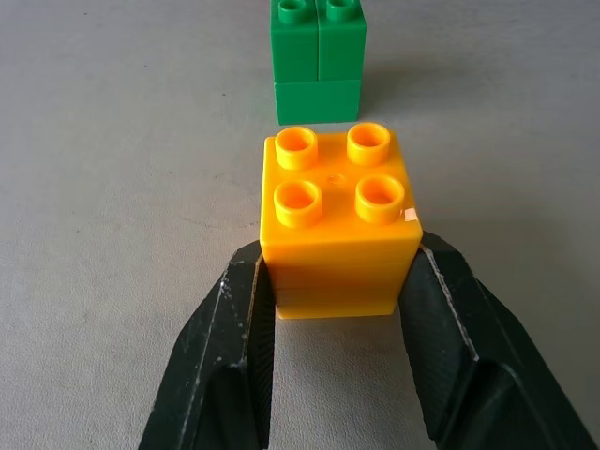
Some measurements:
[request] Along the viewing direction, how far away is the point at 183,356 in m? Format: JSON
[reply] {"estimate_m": 0.062}
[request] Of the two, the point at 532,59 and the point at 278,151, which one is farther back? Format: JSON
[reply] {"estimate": "point at 532,59"}
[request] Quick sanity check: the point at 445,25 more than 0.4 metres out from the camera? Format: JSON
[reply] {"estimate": false}
